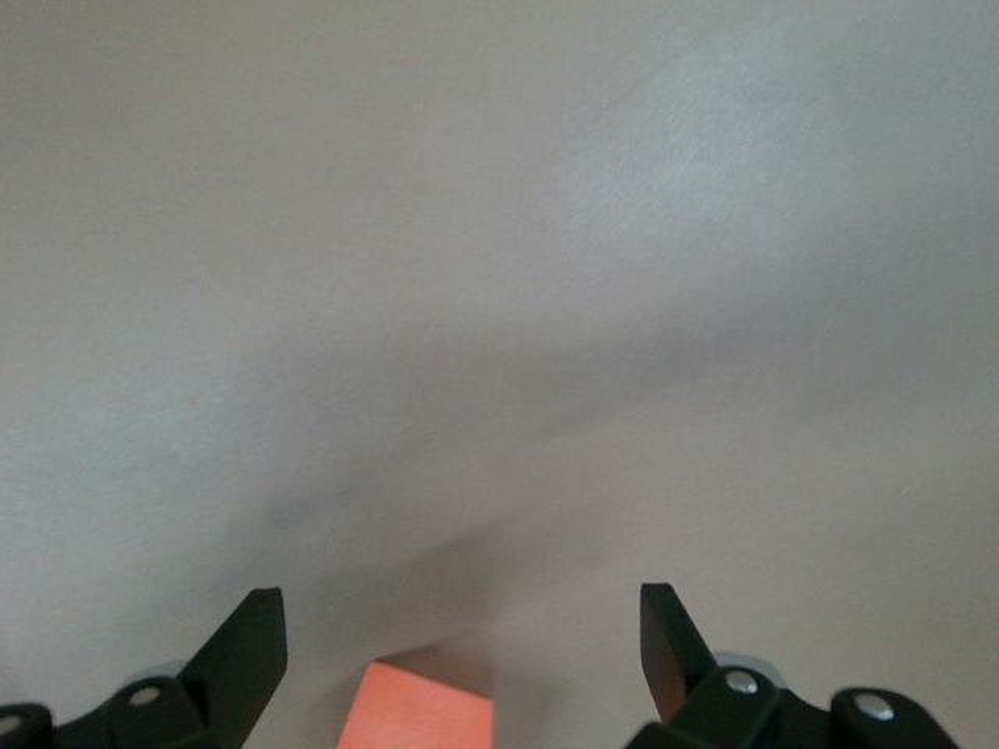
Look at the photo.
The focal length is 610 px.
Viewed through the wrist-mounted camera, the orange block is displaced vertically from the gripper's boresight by 3.9 inches down.
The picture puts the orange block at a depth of 10.4 inches.
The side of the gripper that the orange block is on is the left.
